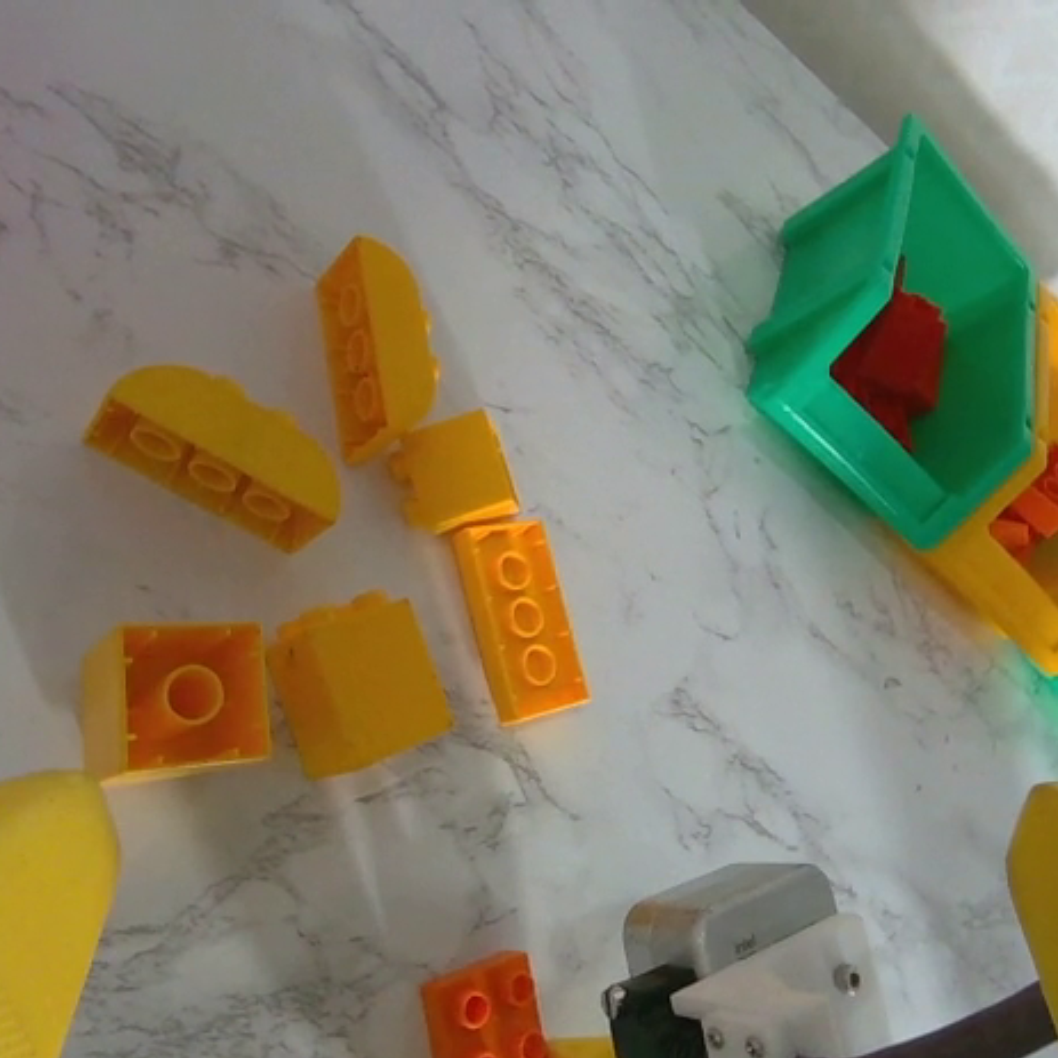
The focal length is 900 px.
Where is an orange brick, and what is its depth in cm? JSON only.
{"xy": [490, 1027], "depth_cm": 24.8}
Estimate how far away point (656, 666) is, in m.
0.340
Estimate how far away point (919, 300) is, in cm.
43.3
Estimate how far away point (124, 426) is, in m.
0.228
